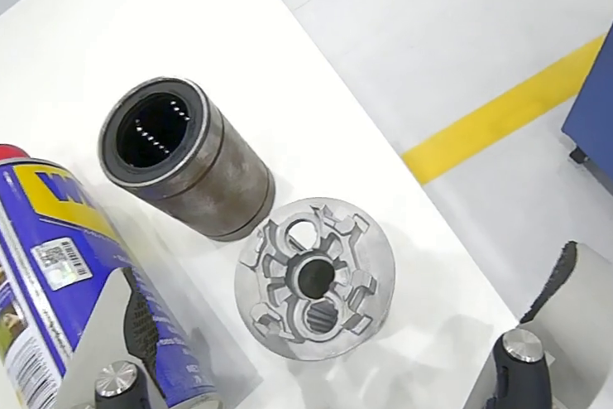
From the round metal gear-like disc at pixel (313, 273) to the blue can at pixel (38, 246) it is 12cm.
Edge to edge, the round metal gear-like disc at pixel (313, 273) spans 5cm.
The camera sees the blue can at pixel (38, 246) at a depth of 16cm.
